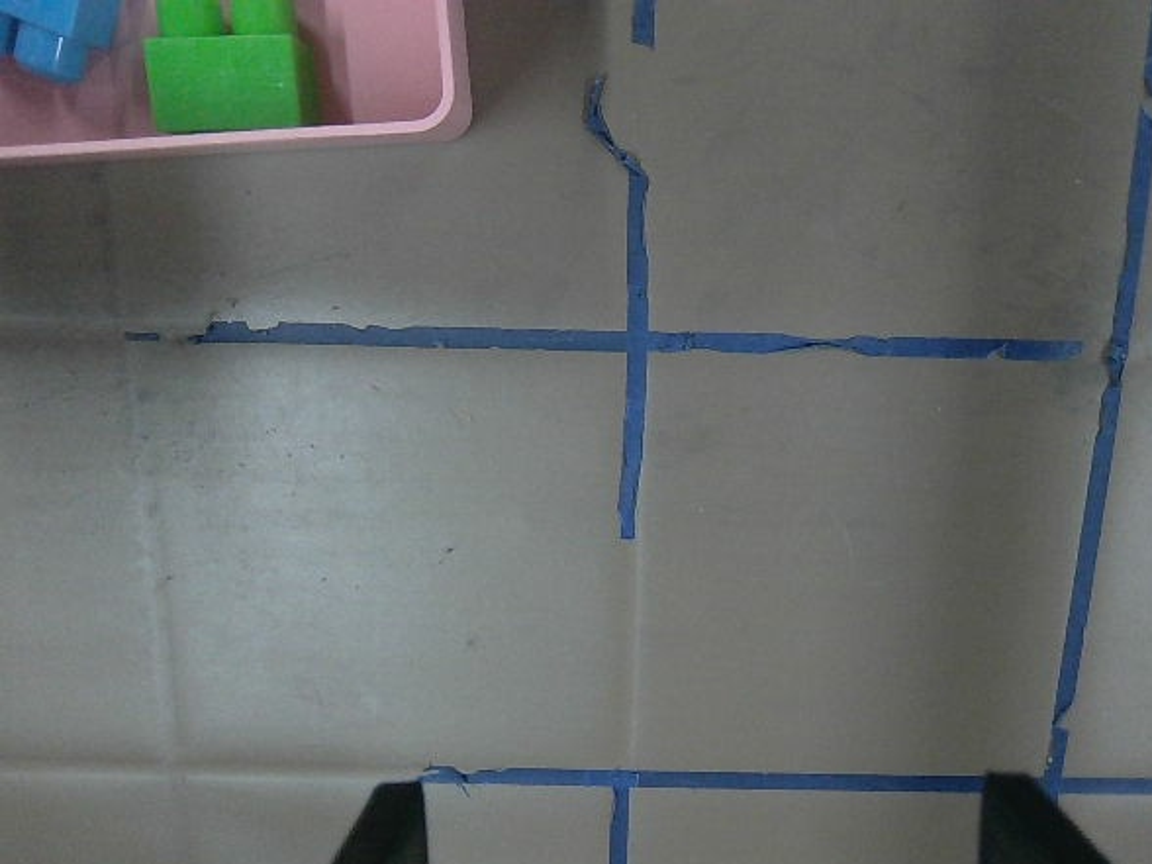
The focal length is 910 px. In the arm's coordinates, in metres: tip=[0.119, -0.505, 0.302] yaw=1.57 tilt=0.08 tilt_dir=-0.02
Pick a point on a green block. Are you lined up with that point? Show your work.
Green block: pixel (226, 77)
Spot straight below the gripper: (657, 483)
Gap right in the image ≈ -0.181 m
Gap up in the image ≈ 0.189 m
Image right, in the arm's axes = (cos(yaw), sin(yaw)) = (cos(1.57), sin(1.57)) = (0.001, 1.000)
Image up, in the arm's axes = (-sin(yaw), cos(yaw)) = (-1.000, 0.001)
Move = gap right · image right + gap up · image up = -0.181 · (0.001, 1.000) + 0.189 · (-1.000, 0.001) = (-0.189, -0.181) m
New position = tip + move = (0.119, -0.505) + (-0.189, -0.181) = (-0.070, -0.686) m
Distance to move = √((-0.189)² + (-0.181)²) = 0.262 m
Lined up (within 0.02 m)? 0.262 ≥ 0.02, so no
